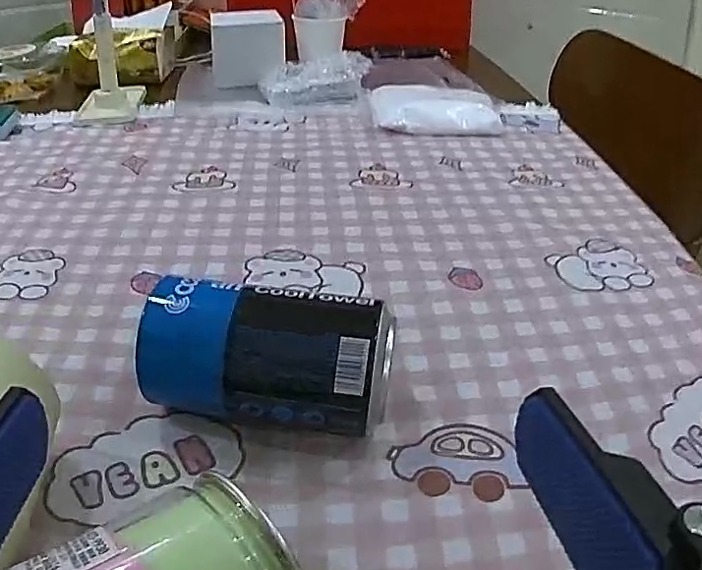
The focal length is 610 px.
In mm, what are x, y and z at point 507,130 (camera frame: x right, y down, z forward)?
(179, -169, 651)

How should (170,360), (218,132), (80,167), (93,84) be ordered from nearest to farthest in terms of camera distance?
(170,360), (80,167), (218,132), (93,84)

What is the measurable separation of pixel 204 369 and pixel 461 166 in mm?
376

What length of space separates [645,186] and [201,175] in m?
0.52

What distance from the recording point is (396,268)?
16.54 inches

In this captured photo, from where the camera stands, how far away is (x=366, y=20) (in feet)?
3.03

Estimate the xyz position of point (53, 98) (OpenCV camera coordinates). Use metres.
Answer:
(-0.396, -0.247, 0.718)

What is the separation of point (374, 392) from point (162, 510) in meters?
0.11

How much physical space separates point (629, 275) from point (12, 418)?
1.382 feet

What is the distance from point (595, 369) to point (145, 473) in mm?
253

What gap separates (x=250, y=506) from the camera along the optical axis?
182mm

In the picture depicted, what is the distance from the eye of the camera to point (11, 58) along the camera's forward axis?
27.79 inches

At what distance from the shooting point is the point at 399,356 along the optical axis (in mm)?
346

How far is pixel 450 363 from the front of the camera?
0.34 m

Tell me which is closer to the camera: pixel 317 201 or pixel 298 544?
pixel 298 544

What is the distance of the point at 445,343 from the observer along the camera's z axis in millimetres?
358

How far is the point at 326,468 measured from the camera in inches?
10.99

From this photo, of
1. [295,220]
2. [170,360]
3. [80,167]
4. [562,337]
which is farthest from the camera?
[80,167]

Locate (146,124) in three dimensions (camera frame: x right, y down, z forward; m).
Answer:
(-0.227, -0.179, 0.636)

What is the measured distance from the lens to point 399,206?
49.4 cm

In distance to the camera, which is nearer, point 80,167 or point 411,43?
point 80,167

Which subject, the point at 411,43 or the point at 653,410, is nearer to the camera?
the point at 653,410

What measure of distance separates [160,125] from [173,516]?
1.774 ft
